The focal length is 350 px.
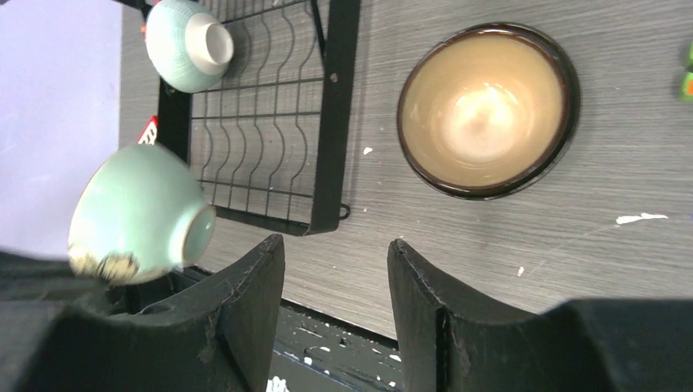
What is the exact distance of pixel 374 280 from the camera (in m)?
0.373

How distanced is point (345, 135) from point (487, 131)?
0.138 metres

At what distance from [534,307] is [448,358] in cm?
26.7

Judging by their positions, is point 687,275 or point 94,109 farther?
point 94,109

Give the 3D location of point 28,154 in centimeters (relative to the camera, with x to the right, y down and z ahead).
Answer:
(-58.3, -8.5, 64.9)

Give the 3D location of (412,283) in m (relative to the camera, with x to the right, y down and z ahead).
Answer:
(0.019, 0.022, 0.095)

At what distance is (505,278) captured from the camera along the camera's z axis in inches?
11.77

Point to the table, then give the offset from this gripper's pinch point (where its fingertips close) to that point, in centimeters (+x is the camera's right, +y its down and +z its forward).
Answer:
(572, 229), offset (18.0, 0.4, 12.1)

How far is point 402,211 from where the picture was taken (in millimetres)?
352

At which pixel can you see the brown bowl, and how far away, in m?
[488,106], 0.280 m

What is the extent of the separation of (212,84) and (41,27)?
438mm

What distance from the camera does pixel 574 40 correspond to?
0.870ft

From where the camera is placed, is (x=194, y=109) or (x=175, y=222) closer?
(x=175, y=222)

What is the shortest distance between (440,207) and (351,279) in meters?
0.130

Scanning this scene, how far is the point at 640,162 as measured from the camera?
0.805ft

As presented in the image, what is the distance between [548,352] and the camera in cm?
4.0

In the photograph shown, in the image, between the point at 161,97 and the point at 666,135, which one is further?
the point at 161,97

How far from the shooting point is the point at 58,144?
682mm

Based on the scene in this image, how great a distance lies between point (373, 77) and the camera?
1.202 feet
